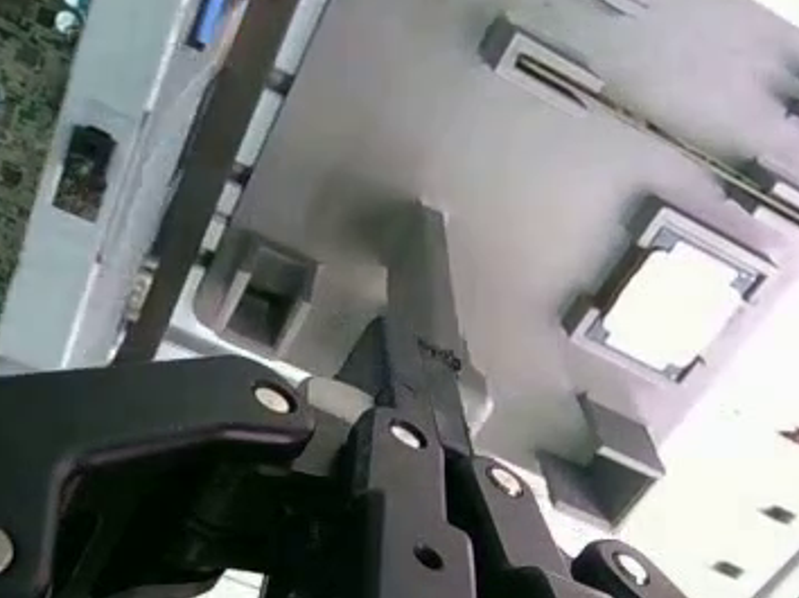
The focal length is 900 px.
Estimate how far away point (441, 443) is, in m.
0.134
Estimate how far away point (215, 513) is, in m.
0.111
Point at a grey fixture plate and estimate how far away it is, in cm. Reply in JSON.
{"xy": [398, 116], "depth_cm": 33.5}
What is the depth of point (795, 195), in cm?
32.2
